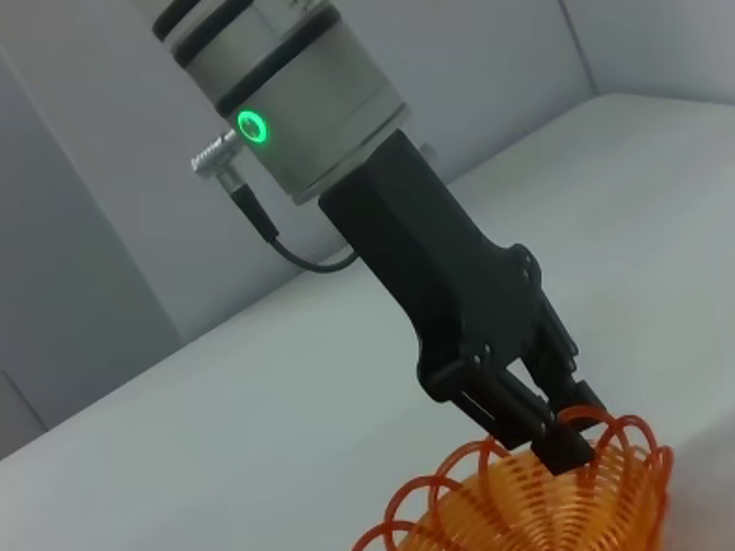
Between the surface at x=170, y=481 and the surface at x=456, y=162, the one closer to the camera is the surface at x=170, y=481.
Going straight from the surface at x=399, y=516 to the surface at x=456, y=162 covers 492 mm.
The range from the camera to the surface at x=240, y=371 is 795 mm.
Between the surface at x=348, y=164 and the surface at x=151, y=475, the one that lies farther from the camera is the surface at x=151, y=475.
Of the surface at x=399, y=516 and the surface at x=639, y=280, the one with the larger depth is the surface at x=639, y=280.
